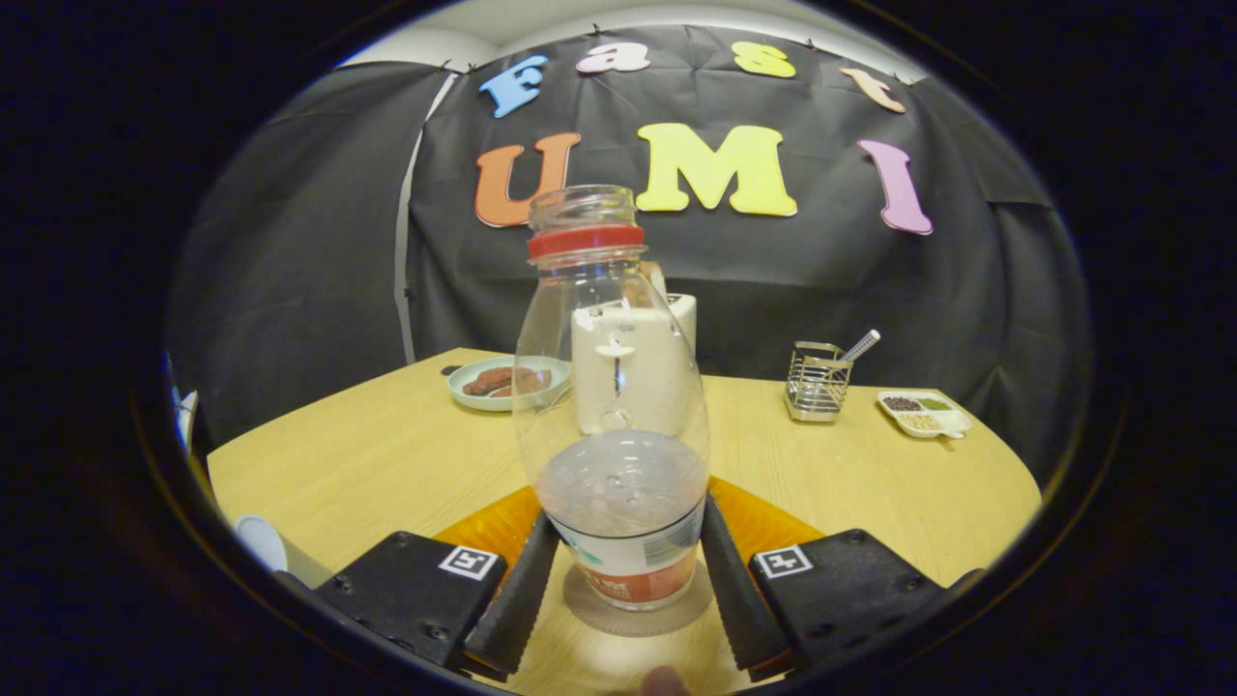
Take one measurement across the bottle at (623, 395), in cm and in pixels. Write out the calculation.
Actual size ≈ 5.6 cm
Edges: (513, 412), (700, 385)
Size in pixels = √((700 − 513)² + (412 − 385)²) = 189 px
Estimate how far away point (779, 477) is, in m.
0.258
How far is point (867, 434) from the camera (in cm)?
30.7
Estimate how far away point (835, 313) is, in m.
0.528
